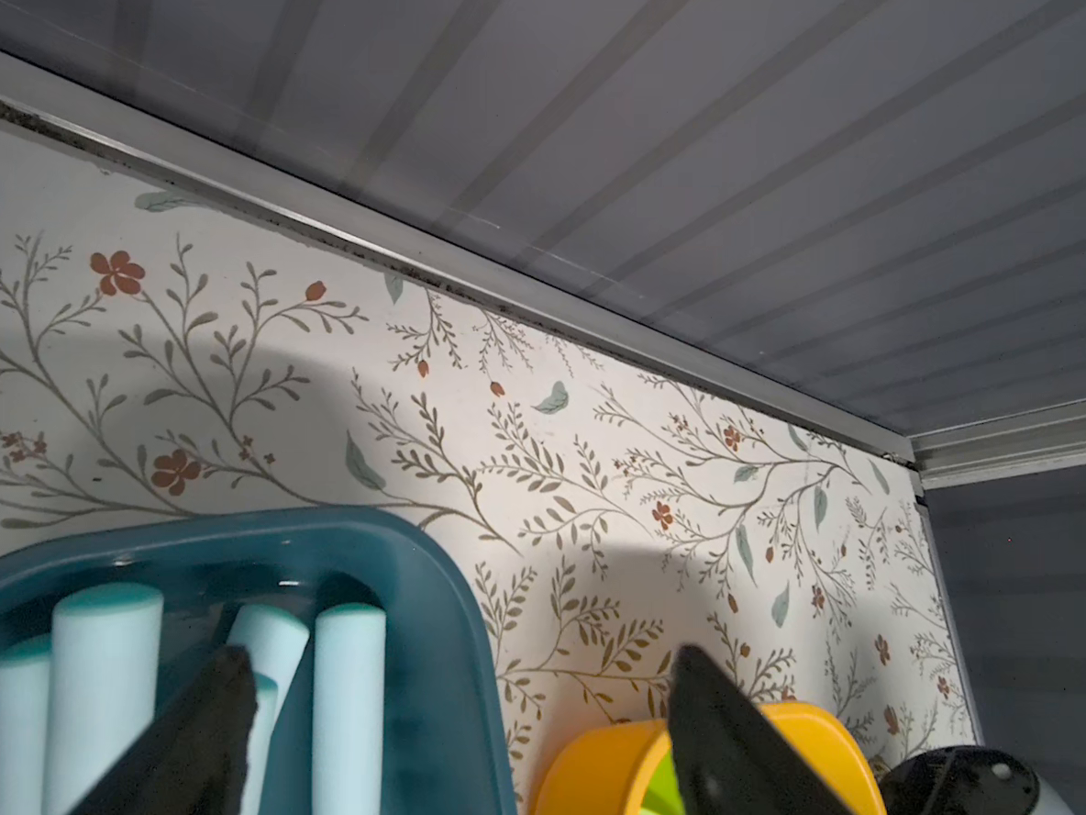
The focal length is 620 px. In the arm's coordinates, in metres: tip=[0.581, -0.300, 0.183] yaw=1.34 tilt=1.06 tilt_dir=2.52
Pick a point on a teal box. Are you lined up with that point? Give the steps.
Teal box: pixel (416, 569)
Going straight down, the gripper lands at: (201, 669)
Offset right in the image ~ 0.050 m
Offset up in the image ~ 0.027 m
Image right, in the arm's axes = (cos(yaw), sin(yaw)) = (cos(1.34), sin(1.34)) = (0.229, 0.973)
Image up, in the arm's axes = (-sin(yaw), cos(yaw)) = (-0.973, 0.229)
Move = offset right * image right + offset up * image up = 0.050 * (0.229, 0.973) + 0.027 * (-0.973, 0.229) = (-0.015, 0.055) m
Goal = tip + move = (0.581, -0.300) + (-0.015, 0.055) = (0.566, -0.245) m
Distance to move = sqrt((-0.015)**2 + 0.055**2) = 0.057 m
Lined up (within 0.02 m)? 0.057 >= 0.02, so no
